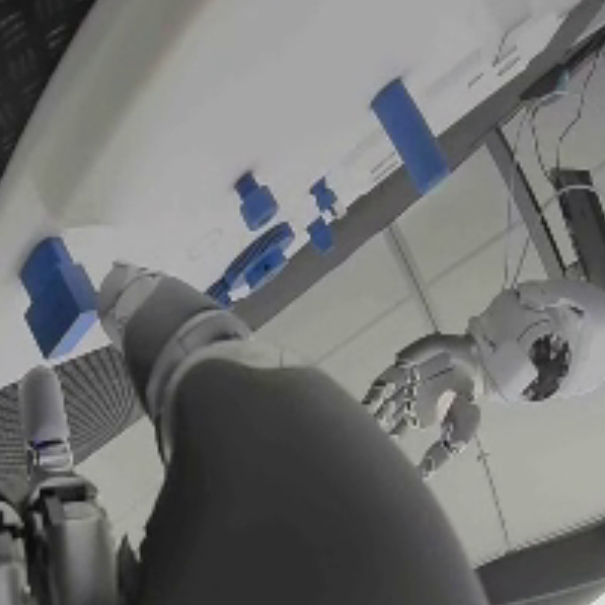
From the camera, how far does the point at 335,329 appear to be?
1.732 m

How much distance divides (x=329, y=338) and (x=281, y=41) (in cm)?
165.6

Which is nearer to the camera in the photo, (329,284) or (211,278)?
(211,278)

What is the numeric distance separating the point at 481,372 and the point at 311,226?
227 millimetres

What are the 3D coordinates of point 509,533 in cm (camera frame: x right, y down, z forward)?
(87.7, 64.9, 150.3)

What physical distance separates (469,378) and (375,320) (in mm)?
1224

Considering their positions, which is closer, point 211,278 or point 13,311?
point 13,311

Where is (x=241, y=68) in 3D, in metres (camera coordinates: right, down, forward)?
(-0.011, -0.045, 0.096)

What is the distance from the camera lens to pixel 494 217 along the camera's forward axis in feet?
4.880

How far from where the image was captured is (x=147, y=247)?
0.166 m

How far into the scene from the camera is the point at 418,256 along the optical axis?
1586mm

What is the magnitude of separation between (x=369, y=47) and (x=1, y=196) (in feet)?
0.367

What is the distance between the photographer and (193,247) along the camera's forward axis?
211 mm

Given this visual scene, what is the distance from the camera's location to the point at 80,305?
0.104 metres

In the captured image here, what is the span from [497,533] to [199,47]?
180.0cm

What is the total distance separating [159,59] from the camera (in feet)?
0.244

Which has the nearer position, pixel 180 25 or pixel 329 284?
pixel 180 25

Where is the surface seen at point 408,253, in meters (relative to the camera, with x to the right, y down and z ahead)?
(0.400, -0.155, 1.594)

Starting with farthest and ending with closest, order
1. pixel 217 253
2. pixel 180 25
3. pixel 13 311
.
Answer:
pixel 217 253
pixel 13 311
pixel 180 25

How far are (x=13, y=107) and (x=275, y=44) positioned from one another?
6.0cm

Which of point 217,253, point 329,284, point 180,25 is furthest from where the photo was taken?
point 329,284

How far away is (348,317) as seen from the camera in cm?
171.1

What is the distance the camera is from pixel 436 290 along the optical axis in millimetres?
1585
